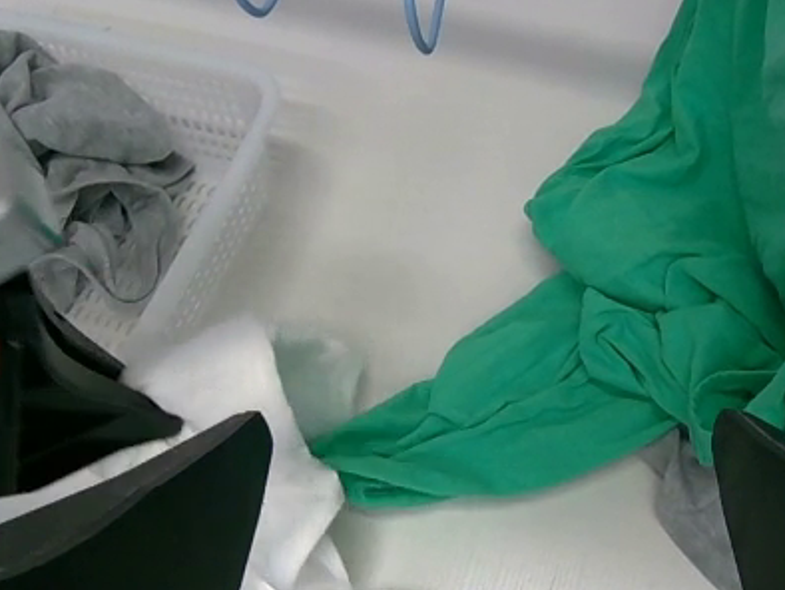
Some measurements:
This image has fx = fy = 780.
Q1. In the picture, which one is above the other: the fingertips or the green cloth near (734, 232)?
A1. the green cloth near (734, 232)

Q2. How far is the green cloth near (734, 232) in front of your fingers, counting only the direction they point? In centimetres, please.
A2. 29 centimeters

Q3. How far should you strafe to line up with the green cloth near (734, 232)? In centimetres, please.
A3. right 16 centimeters

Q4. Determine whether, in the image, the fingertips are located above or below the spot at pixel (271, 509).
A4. above

